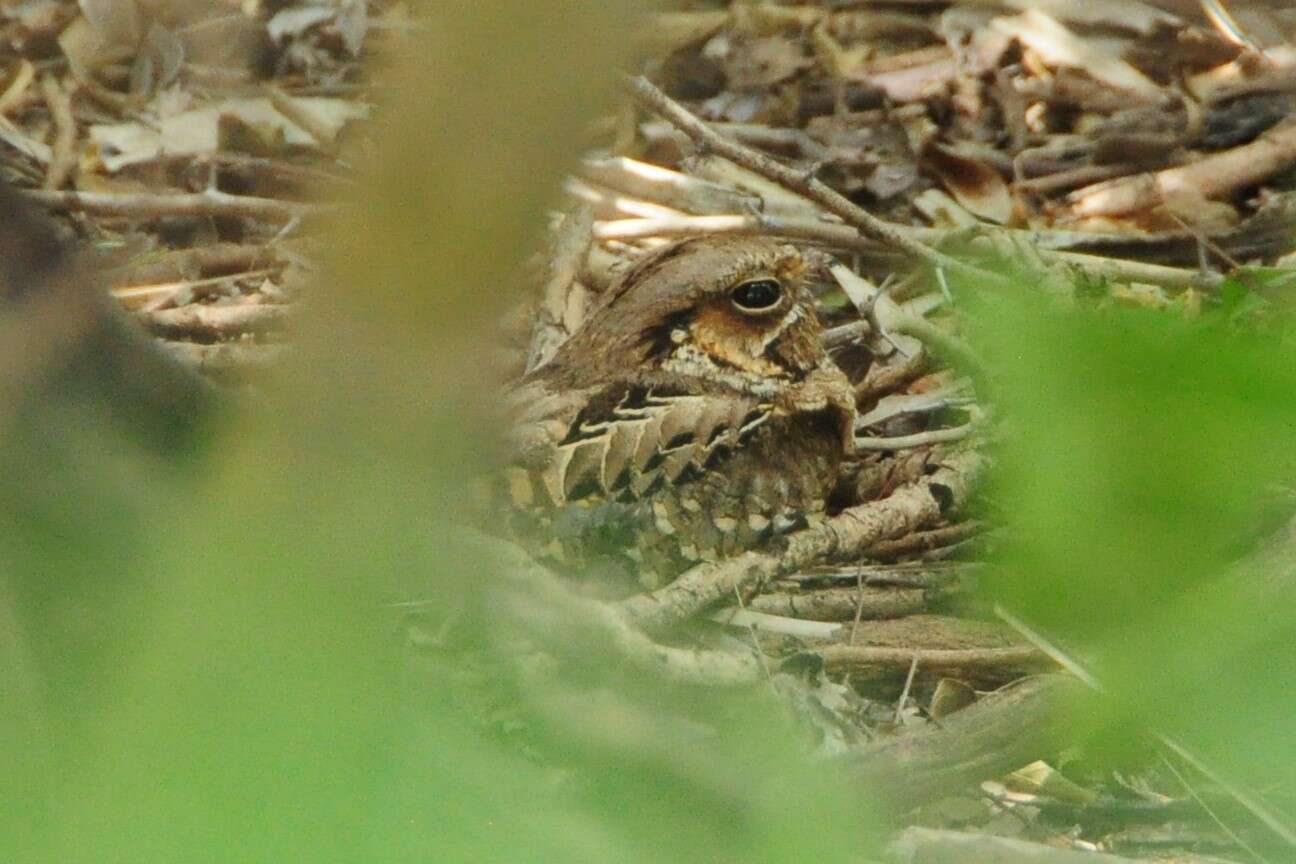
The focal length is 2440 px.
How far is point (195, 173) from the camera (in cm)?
116.7
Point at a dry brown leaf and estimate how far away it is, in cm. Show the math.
Pixel: (209, 123)
Endpoints: (92, 141), (367, 108)
Size in the image = √((367 - 92)² + (141 - 108)²) = 277 px
True size ≈ 13.6 cm
Distance = focal length × true size / size in the image = 2440 × 13.6 / 277 = 119.8 cm
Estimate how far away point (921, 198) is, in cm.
119.0
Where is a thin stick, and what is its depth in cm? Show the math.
Pixel: (793, 181)
Endpoints: (627, 86), (1003, 280)
Size in the image = √((1003 - 627)² + (280 - 86)²) = 423 px
True size ≈ 18.1 cm
Distance = focal length × true size / size in the image = 2440 × 18.1 / 423 = 104.4 cm
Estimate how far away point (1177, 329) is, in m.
0.454
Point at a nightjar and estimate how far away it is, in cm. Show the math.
Pixel: (683, 413)
Endpoints: (541, 548), (810, 294)
Size in the image = √((810 - 541)² + (548 - 294)²) = 370 px
True size ≈ 14.2 cm
Distance = focal length × true size / size in the image = 2440 × 14.2 / 370 = 93.6 cm
